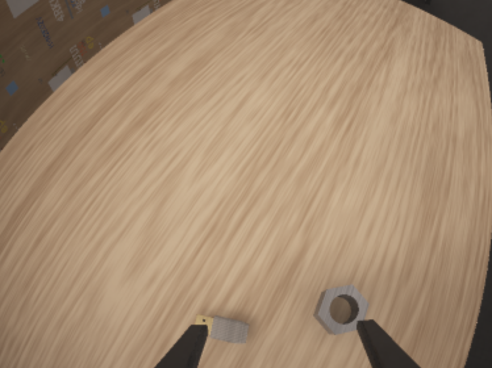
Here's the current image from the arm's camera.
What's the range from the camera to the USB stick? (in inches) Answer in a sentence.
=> The camera is separated from the USB stick by 6.6 in.
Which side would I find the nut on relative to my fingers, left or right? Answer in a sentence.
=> In this image, the nut sits on the gripper's right.
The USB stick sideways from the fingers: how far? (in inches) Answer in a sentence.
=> To be in line with the USB stick, the fingertips should slide 1.4 in to the left.
